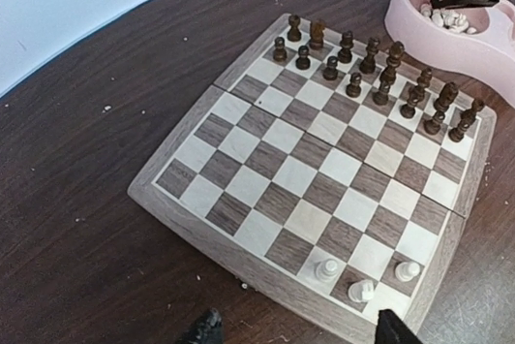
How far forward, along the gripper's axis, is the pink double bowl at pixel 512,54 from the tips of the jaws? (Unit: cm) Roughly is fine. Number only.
30
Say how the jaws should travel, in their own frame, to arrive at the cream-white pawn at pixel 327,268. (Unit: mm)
22 right, 89 down, 119 forward
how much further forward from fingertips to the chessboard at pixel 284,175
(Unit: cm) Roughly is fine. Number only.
19
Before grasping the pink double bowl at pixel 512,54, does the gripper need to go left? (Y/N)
N
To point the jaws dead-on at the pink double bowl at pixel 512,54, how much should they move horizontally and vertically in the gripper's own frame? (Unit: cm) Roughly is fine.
27 right, 7 up
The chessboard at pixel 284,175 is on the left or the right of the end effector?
left
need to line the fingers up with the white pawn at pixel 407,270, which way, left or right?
right
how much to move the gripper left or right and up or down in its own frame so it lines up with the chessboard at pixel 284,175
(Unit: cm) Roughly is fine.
1 left, 5 down
